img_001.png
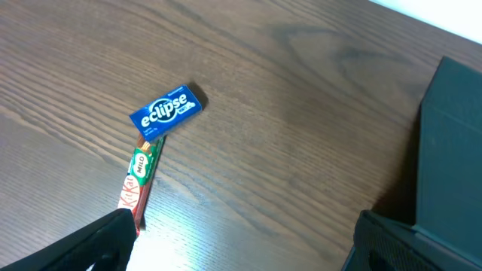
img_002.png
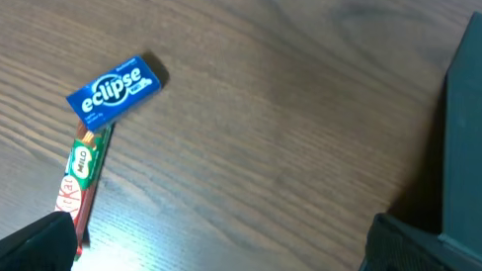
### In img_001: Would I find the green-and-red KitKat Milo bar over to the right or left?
left

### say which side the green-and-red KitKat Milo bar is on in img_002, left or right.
left

